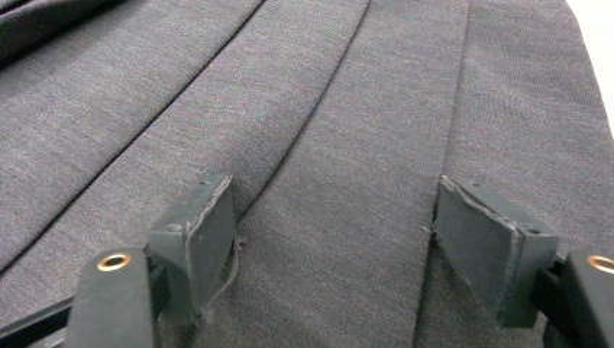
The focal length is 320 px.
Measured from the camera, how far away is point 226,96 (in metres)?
0.118

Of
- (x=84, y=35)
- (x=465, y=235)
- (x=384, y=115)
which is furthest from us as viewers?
(x=84, y=35)

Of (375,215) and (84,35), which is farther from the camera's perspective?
(84,35)

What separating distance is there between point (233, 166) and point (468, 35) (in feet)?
0.394

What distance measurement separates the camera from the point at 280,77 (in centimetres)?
12.1

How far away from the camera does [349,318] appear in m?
0.078

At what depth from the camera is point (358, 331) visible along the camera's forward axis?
0.251 ft

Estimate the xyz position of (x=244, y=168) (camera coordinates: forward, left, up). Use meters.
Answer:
(0.097, 0.019, 0.001)

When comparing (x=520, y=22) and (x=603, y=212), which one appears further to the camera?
(x=520, y=22)

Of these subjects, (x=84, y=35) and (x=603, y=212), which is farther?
(x=84, y=35)

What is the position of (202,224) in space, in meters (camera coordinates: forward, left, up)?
(0.069, 0.023, -0.011)

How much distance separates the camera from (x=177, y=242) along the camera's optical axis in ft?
0.204

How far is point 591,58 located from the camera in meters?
0.139

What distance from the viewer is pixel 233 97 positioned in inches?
4.60

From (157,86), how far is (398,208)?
103mm

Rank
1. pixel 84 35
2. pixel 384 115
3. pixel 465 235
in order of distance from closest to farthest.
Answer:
pixel 465 235 < pixel 384 115 < pixel 84 35

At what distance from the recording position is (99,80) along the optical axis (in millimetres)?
129

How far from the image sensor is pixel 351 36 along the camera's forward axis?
5.41 inches

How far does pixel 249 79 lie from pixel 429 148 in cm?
7.1

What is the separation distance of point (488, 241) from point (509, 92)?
7.4 cm

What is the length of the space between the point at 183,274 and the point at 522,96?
0.124 m

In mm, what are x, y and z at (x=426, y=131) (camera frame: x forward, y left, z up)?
(104, -40, 14)
